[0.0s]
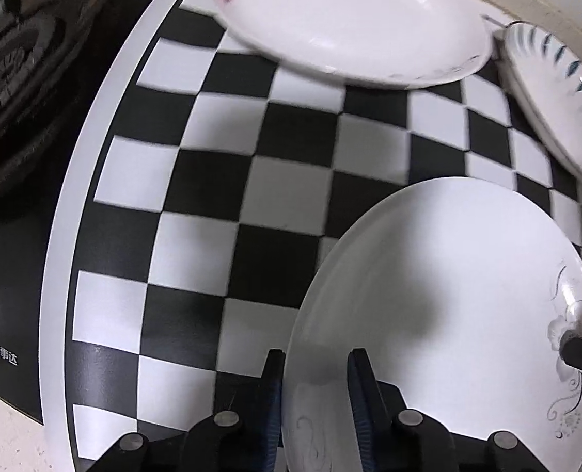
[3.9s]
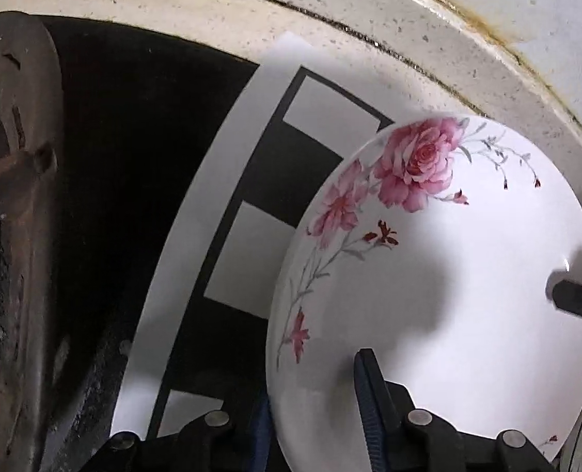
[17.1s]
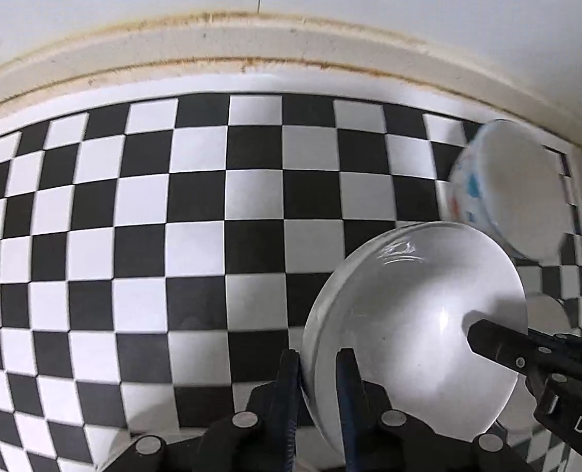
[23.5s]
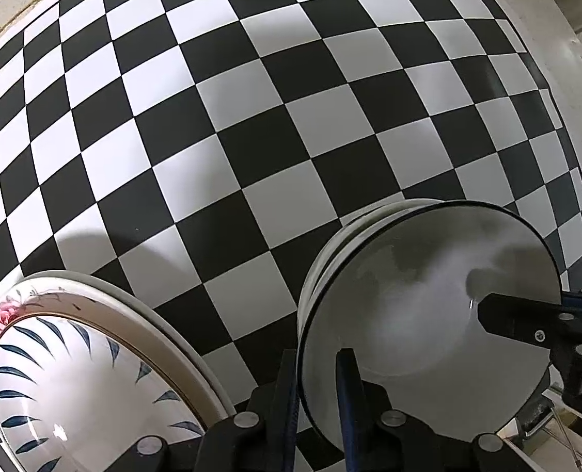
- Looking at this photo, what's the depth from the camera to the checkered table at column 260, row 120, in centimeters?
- approximately 17.6 centimeters
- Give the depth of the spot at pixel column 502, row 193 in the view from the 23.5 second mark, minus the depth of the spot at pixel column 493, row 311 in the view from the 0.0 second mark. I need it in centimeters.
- 4.5 centimeters
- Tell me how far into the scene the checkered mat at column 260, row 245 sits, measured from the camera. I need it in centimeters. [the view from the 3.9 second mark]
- approximately 12.2 centimeters
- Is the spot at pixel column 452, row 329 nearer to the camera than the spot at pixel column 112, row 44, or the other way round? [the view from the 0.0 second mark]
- the spot at pixel column 452, row 329
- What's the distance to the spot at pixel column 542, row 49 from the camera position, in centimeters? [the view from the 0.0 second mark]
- approximately 21.8 centimeters
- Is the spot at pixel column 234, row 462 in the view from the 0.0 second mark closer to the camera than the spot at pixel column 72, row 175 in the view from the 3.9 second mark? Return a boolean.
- true
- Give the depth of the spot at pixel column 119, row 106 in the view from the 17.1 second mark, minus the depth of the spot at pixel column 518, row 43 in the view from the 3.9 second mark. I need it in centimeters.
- 13.8 centimeters
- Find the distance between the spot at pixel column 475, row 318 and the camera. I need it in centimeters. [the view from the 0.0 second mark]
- approximately 14.0 centimeters
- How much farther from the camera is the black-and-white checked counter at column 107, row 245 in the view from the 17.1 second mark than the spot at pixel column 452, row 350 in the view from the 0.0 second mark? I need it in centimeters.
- 8.4 centimeters
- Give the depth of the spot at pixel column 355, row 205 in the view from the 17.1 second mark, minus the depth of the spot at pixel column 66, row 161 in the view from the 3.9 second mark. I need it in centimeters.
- 15.2 centimeters
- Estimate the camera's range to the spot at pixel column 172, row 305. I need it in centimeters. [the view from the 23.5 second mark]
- approximately 17.1 centimeters
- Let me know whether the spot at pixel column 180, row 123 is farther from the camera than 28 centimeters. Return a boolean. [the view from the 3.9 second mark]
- false
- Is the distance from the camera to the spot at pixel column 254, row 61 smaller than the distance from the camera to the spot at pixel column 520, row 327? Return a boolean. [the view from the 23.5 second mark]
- false
